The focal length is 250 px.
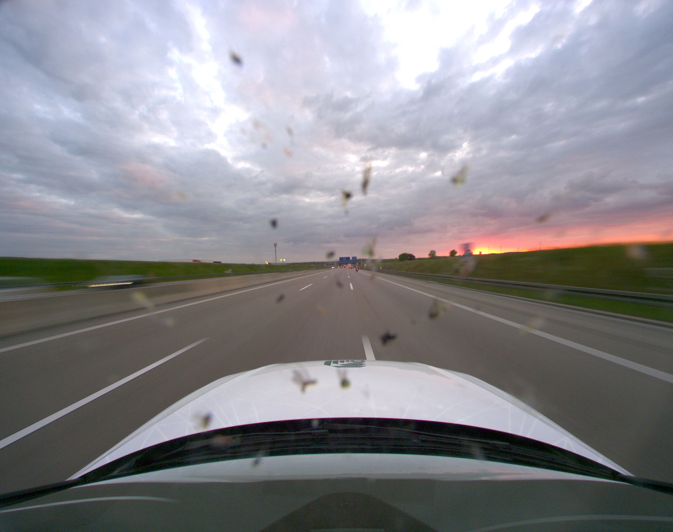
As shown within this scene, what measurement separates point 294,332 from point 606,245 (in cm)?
1543

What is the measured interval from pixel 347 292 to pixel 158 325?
9519 mm

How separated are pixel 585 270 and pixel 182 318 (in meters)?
16.7

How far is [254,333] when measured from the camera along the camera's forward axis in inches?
234

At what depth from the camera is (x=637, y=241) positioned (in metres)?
11.1

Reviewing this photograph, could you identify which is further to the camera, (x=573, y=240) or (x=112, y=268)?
(x=112, y=268)

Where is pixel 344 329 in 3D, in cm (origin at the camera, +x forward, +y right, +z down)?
(612, 8, 156)

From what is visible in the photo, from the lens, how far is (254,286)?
20215 millimetres

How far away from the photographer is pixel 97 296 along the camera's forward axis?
821 cm

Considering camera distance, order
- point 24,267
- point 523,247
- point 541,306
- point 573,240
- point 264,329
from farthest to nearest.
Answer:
point 24,267
point 523,247
point 573,240
point 541,306
point 264,329

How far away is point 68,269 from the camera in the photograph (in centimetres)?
2900

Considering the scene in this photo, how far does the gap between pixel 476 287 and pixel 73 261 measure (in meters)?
43.7

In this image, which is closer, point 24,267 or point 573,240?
point 573,240

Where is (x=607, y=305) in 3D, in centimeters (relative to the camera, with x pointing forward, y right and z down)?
(806, 851, 128)

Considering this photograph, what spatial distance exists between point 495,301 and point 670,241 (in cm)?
704

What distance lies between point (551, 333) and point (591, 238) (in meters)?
11.6

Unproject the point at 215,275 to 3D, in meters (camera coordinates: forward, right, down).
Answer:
(49.62, -24.85, 2.07)

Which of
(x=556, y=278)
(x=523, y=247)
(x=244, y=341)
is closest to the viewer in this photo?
(x=244, y=341)

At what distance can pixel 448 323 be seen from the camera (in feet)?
21.4

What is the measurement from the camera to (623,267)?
10242mm

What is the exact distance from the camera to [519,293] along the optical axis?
456 inches

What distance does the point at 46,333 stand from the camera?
20.0ft

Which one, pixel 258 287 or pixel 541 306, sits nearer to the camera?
pixel 541 306
